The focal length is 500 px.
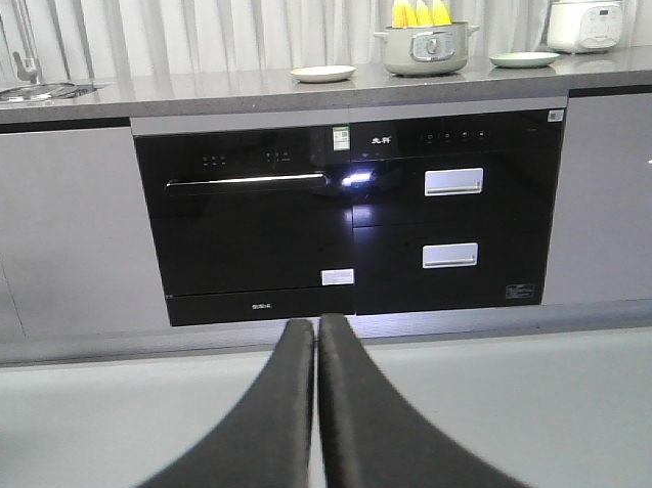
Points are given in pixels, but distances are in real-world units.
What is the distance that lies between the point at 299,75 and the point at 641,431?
128.7 cm

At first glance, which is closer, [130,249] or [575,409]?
[575,409]

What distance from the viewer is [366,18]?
6.025ft

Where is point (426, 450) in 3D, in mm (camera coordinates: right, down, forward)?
(13, 27, 68)

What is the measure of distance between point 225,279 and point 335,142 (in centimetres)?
53.5

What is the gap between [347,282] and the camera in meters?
1.584

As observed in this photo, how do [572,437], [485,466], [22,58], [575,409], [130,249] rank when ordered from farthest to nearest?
1. [22,58]
2. [130,249]
3. [575,409]
4. [572,437]
5. [485,466]

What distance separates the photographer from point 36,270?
1498 mm

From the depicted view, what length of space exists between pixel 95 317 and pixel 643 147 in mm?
1675

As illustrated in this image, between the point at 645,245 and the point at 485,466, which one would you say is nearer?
the point at 485,466

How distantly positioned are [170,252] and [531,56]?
124.2 centimetres

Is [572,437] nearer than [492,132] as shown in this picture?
Yes

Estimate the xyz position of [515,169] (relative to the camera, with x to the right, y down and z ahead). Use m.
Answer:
(0.534, -0.212, 1.448)

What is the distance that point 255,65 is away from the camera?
6.194ft

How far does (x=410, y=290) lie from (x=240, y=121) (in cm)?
73.4

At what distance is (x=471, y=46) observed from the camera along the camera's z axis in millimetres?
1888

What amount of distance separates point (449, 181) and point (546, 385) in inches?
24.76

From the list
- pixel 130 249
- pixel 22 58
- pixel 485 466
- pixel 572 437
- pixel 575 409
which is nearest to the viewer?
pixel 485 466

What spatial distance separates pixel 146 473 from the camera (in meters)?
1.237

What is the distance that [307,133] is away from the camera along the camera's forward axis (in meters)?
1.373

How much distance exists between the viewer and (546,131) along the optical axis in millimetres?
1403

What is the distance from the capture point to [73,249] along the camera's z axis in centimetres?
147.3

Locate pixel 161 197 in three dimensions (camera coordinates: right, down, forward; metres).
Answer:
(-0.465, -0.130, 1.420)
